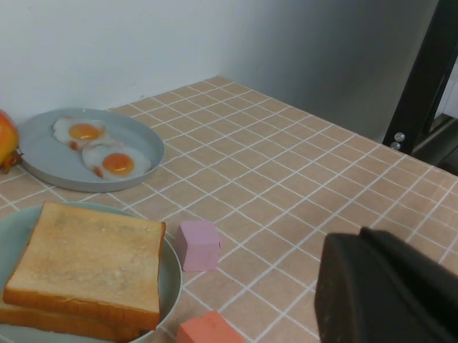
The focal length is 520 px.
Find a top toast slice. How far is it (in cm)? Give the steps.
Pixel: (85, 275)
Endpoints: (24, 251), (157, 276)
Size in the image = sqrt((157 - 24)^2 + (276 - 251)^2) = 135 px
Physical size ≈ 11.6 cm
Distance = focal length * physical size / size in the image = 520 * 11.6 / 135 = 44.7 cm
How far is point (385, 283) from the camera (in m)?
0.094
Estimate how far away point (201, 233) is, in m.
0.522
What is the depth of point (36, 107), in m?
0.693
